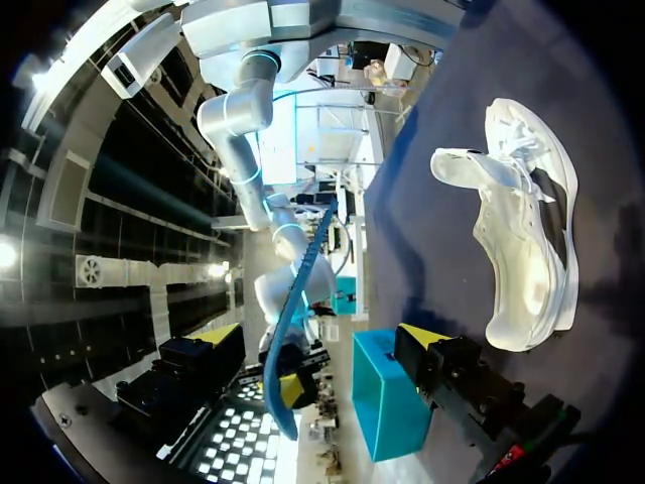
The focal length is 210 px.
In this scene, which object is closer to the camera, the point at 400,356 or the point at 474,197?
the point at 400,356

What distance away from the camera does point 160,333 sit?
3567mm

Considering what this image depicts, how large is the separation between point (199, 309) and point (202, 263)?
131.8 centimetres

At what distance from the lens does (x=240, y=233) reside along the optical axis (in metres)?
7.04

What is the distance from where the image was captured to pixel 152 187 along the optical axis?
322.4cm

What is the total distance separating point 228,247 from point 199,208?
215.0 centimetres

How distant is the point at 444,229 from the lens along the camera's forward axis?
1.280ft

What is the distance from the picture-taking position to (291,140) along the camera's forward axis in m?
1.87

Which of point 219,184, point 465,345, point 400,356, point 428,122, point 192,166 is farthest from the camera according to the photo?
point 219,184

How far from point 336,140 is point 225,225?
4.01 meters

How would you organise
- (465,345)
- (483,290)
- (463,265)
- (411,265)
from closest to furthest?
(465,345)
(483,290)
(463,265)
(411,265)

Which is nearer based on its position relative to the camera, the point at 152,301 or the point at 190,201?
the point at 152,301

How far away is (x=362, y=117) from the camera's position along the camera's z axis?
294.4cm

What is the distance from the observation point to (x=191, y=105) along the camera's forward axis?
135.00 inches

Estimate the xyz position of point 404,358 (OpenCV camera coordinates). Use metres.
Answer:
(0.039, 0.052, 0.084)

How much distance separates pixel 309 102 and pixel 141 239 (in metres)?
4.03

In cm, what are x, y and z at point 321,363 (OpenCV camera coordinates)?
(0.2, 16.8, 27.5)

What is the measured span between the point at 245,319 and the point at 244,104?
25.117 feet

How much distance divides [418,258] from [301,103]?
3.36 metres

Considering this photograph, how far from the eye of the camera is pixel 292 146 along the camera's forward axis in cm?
188.6

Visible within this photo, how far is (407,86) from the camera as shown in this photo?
170.6cm

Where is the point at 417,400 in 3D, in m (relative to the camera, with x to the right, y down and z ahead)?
(0.218, 0.345, 0.349)

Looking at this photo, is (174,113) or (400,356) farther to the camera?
(174,113)
